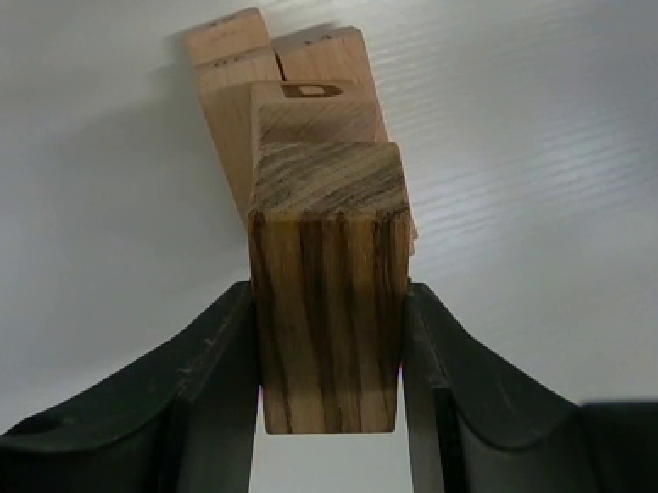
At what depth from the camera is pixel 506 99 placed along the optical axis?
22.9cm

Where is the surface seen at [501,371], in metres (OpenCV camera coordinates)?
(0.023, 0.017, 0.090)

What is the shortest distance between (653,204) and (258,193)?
19.1cm

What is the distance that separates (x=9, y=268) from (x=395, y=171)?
0.15 meters

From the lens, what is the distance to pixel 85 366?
24.6cm

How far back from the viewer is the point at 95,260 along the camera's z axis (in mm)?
229

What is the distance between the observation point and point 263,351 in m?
0.14

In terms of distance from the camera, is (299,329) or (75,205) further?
(75,205)

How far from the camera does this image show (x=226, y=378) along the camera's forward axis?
102mm

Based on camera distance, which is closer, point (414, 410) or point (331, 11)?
point (414, 410)

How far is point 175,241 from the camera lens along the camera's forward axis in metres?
0.23

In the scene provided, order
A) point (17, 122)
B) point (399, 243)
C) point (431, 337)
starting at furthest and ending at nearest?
point (17, 122) > point (399, 243) > point (431, 337)

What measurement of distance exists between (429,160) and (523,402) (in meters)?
0.16

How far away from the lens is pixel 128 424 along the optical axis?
0.07m

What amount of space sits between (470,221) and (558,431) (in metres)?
0.21

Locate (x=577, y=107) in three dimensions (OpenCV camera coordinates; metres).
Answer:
(0.090, -0.050, 0.234)

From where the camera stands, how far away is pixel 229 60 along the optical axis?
0.19m

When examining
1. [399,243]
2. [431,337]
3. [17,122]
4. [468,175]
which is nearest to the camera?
[431,337]

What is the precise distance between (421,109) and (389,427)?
11.8 cm

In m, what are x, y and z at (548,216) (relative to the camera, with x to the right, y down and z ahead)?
(0.084, -0.012, 0.251)

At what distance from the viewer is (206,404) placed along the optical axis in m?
0.09

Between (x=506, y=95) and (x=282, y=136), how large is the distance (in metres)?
0.10

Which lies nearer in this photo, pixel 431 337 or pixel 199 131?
pixel 431 337
